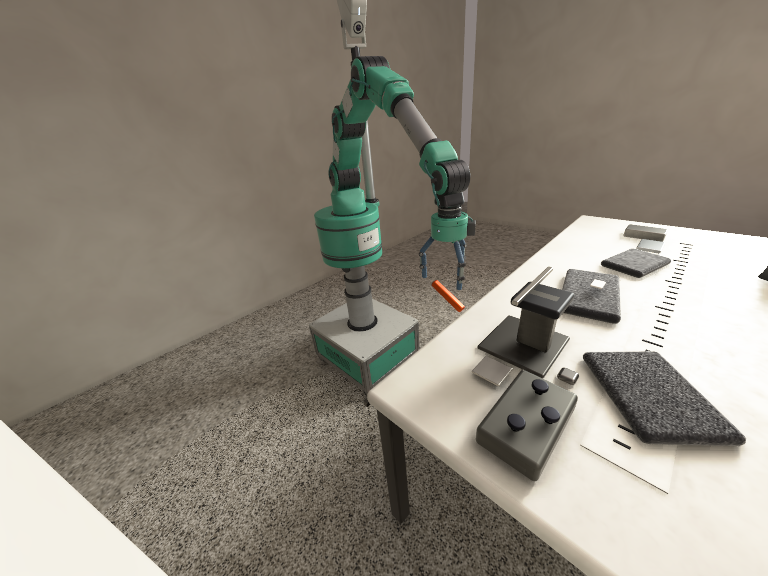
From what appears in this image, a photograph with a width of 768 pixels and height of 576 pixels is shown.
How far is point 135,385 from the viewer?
6.845 ft

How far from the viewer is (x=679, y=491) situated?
24.54 inches

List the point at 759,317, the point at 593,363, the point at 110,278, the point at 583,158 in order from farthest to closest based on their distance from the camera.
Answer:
the point at 583,158, the point at 110,278, the point at 759,317, the point at 593,363

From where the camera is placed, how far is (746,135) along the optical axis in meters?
2.49

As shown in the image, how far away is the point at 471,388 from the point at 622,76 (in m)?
3.61

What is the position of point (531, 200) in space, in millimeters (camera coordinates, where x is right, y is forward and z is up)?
(1888, 3879, 1120)

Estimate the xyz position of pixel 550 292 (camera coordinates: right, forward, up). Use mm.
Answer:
(511, 929, -14)

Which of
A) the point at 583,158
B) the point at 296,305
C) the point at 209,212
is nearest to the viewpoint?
the point at 209,212

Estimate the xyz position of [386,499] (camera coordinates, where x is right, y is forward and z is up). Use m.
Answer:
(0.011, 1.332, -0.930)

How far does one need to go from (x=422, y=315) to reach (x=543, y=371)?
5.308ft

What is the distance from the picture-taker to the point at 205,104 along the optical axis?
6.851 feet

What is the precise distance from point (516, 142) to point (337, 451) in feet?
12.77

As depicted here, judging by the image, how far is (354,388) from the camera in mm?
1898

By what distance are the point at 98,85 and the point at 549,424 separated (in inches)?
105.49

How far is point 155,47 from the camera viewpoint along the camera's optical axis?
1833mm

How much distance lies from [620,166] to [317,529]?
4000mm

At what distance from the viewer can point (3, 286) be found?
1.68m

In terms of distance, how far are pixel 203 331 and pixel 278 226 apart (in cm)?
109.0

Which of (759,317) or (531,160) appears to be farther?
(531,160)

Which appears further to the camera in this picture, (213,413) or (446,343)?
(213,413)

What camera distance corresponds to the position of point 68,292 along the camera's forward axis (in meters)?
1.88

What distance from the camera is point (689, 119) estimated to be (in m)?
2.67

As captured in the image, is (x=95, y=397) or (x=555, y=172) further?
(x=555, y=172)
